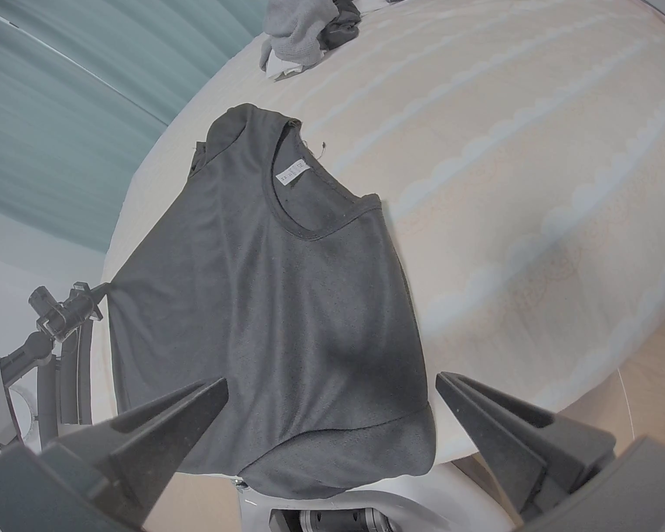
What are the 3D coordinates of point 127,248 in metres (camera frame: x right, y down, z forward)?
(-0.614, -0.054, 0.524)

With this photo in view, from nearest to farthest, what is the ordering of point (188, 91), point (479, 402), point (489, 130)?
point (479, 402)
point (489, 130)
point (188, 91)

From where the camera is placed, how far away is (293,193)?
20.5cm

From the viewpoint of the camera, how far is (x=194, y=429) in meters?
0.060

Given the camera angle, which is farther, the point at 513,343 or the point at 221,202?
the point at 221,202

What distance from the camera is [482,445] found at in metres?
0.054

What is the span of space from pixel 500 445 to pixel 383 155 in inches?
7.56

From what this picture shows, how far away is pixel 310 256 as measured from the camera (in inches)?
6.79

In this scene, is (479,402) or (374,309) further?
(374,309)

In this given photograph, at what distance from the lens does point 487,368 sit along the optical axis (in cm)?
10.1

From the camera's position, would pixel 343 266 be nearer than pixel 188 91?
Yes

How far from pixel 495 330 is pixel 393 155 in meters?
0.146

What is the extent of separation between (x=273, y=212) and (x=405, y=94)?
0.175 m

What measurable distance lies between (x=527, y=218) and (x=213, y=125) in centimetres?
44.6

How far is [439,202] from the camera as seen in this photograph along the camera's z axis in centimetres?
14.0

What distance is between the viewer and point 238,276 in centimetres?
20.5

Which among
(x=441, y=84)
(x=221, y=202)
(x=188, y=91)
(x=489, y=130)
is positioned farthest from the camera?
(x=188, y=91)

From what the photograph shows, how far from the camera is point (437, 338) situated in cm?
11.9

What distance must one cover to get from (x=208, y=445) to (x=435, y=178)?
30.6 centimetres

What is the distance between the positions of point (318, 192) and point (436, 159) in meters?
0.100

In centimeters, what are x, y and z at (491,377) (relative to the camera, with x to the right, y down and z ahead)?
(8.6, 6.0, 9.9)

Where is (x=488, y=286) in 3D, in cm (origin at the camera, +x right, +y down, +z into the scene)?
(8.8, 1.1, 11.2)

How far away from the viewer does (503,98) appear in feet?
0.434
